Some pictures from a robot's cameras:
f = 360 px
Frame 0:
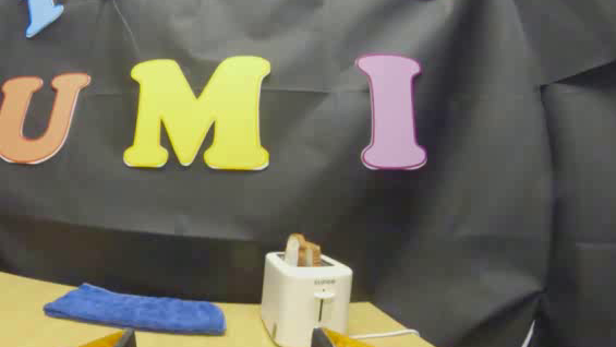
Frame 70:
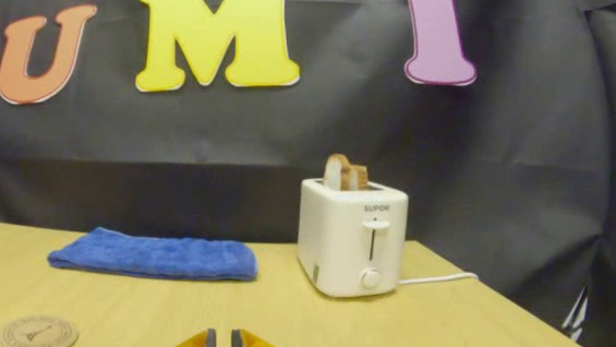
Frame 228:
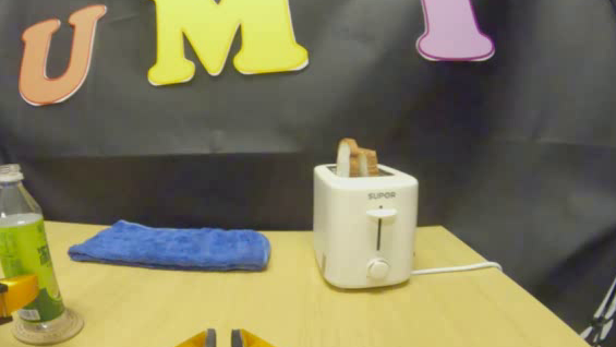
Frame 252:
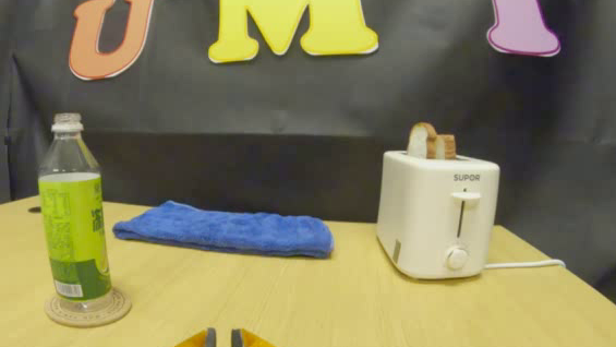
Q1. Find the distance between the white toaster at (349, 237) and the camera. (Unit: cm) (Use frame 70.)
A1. 45.1 cm.

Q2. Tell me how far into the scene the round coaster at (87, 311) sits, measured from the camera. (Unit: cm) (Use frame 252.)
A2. 25.2 cm.

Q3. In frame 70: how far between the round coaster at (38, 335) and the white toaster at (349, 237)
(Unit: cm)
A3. 40.0 cm.

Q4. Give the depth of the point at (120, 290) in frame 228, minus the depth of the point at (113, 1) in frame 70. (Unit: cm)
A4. -24.1 cm.

